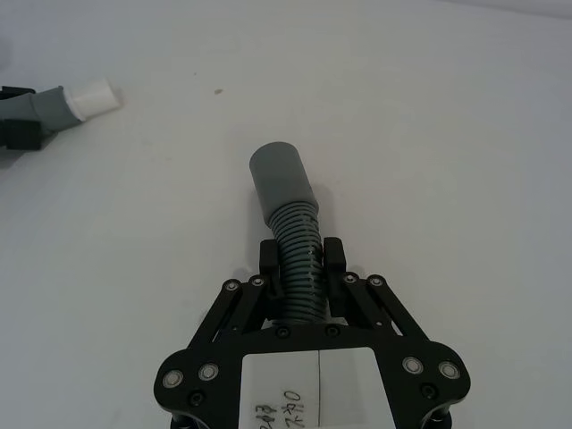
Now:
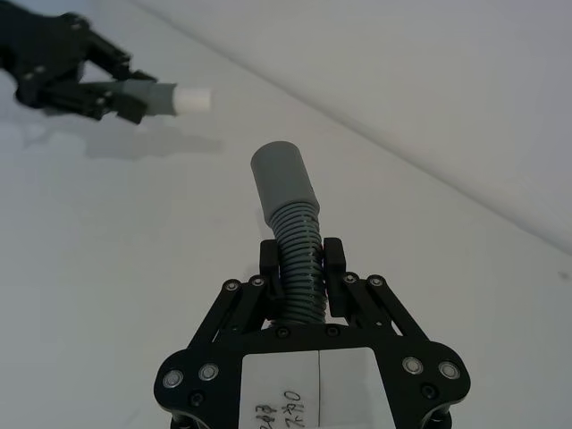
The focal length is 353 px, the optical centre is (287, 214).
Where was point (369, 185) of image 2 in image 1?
[332, 27]
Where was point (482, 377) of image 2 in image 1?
[534, 212]
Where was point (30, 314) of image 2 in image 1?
out of view
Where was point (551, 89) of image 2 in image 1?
out of view
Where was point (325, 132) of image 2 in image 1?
out of view
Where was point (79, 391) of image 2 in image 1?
[30, 382]
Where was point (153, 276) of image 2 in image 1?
[87, 217]
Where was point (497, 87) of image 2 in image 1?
out of view
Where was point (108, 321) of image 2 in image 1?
[44, 288]
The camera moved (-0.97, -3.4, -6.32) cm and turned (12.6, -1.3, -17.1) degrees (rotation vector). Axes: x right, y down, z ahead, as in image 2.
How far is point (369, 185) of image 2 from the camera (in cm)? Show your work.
In image 1: (332, 27)
Lens distortion: small
With the camera's turn undone = (332, 27) rotated by (-12.6, 1.3, 17.1) degrees = (374, 136)
Parallax in y = 136 − 185 = -49 px
Pixels from centre = 136 − 214 = -78 px
Depth = (focal length × move down − pixels from centre × move ahead) / parallax = (353 × (-3.4) − (-78) × (-6.32)) / (-49) = (-1200.2 − 492.96) / (-49) = -1693.16 / (-49) = 34.6 cm
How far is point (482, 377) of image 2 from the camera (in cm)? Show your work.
In image 1: (534, 212)
Lens distortion: small
With the camera's turn undone = (534, 212) rotated by (-12.6, 1.3, 17.1) degrees = (535, 370)
Parallax in x = 535 − 482 = 53 px
Pixels from centre = 535 − 287 = 248 px
Depth = (focal length × move right − pixels from centre × move ahead) / parallax = (353 × (-0.97) − 248 × (-6.32)) / 53 = (-342.41 − (-1567.36)) / 53 = 1224.95 / 53 = 23.1 cm
